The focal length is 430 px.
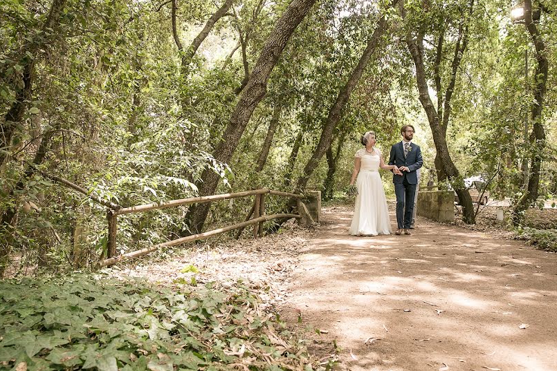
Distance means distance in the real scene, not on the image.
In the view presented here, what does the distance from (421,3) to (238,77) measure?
5.68 metres

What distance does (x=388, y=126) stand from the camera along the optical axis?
56.3 ft

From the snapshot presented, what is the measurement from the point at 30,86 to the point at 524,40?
11486mm

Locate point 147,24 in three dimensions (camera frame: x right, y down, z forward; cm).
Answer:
(-262, -322, 847)

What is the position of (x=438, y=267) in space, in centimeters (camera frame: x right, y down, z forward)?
(212, 109, 573)

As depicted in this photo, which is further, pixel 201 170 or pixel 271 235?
pixel 271 235

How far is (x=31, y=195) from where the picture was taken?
3.77 metres

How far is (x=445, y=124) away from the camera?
17.1m

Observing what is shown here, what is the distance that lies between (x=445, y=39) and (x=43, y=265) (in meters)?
15.2

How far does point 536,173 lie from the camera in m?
11.2

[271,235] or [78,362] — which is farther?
[271,235]

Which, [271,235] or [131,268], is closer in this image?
[131,268]

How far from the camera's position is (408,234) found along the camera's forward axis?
29.5ft

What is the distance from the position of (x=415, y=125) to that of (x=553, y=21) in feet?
72.7

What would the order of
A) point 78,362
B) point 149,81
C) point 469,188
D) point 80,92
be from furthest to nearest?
point 469,188 > point 149,81 > point 80,92 > point 78,362

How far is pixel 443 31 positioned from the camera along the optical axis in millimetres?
13664

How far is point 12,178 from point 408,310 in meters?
3.80

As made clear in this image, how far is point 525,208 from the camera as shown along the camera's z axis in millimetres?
10948

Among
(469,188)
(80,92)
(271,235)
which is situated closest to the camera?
(80,92)

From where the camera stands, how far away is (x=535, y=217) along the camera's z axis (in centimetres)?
1323

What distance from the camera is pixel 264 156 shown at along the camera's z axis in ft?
46.1

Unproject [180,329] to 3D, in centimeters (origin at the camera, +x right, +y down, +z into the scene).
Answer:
(-73, 108, 319)

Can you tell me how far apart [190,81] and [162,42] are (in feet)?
12.0
